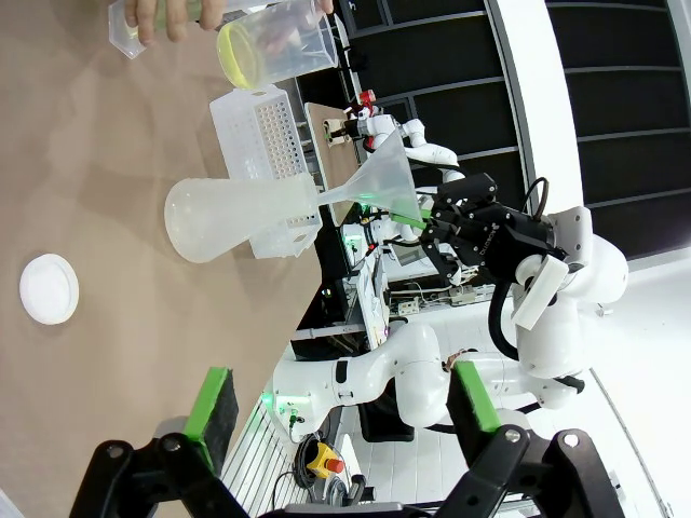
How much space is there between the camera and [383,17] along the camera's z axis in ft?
12.118

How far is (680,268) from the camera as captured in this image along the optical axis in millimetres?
3999

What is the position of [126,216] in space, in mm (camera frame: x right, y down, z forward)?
(-218, -50, 349)

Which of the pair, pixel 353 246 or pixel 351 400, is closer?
pixel 351 400

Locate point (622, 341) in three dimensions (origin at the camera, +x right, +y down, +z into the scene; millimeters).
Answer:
(2920, 792, 3315)

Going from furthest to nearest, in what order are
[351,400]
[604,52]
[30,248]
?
[604,52] → [351,400] → [30,248]

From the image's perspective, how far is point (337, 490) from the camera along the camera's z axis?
98.2cm

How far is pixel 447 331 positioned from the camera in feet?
14.622

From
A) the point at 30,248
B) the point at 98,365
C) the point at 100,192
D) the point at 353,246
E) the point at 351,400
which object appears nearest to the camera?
the point at 30,248

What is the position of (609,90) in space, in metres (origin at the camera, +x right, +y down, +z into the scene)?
(2.985, -1.978, 3.352)

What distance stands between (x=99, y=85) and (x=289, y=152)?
0.493m

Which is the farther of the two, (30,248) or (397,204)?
(397,204)

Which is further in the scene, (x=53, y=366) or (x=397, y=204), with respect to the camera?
(x=397, y=204)

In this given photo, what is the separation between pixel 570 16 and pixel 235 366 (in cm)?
470.9

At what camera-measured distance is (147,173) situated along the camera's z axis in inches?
15.36

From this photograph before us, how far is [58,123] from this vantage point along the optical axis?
0.262 metres

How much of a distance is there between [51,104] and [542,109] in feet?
14.552

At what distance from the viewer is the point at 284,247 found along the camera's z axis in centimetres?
62.7

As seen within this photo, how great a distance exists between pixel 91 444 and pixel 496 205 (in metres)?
0.451

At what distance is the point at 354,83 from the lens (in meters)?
4.030

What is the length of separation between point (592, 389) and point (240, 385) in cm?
348.7

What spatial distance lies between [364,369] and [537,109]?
3959 millimetres

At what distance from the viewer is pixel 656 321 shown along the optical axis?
11.046 feet
